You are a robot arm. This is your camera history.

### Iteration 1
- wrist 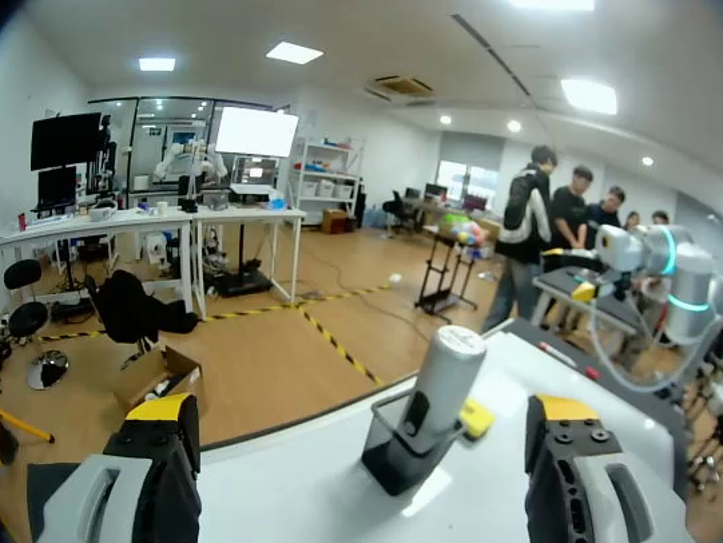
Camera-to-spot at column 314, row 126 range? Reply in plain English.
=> From the lens, the spot at column 314, row 126 is about 4.40 m away.
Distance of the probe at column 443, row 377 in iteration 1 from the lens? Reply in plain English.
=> Relative to the camera, the probe at column 443, row 377 in iteration 1 sits at a depth of 0.20 m.

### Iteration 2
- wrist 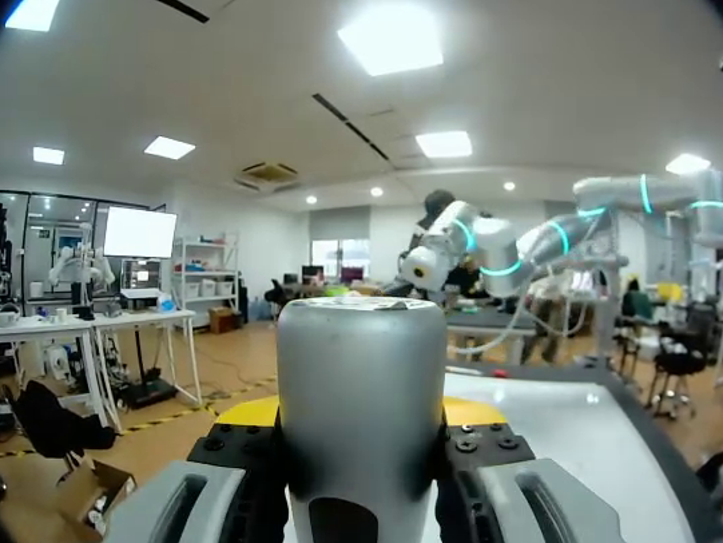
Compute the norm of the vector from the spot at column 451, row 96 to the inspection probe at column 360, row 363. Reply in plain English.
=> distance from the spot at column 451, row 96 to the inspection probe at column 360, row 363 is roughly 2.78 m
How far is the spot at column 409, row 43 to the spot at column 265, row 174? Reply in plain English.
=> Between the spot at column 409, row 43 and the spot at column 265, row 174, the distance is 3.34 m.
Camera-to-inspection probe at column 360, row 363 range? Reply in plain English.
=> The inspection probe at column 360, row 363 sits 0.07 m from the camera.
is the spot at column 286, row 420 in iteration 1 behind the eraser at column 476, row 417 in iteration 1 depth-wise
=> yes
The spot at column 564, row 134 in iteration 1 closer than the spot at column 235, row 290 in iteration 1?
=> no
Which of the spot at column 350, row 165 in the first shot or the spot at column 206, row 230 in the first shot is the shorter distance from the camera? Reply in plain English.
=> Of the spot at column 350, row 165 in the first shot and the spot at column 206, row 230 in the first shot, the camera is closer to the spot at column 206, row 230 in the first shot.
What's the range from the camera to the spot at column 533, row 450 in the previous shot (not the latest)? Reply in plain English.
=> The scene depth at the spot at column 533, row 450 in the previous shot (not the latest) is 0.06 m.
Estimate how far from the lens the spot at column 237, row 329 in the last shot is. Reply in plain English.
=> The distance between the camera and the spot at column 237, row 329 in the last shot comes out to 4.44 m.
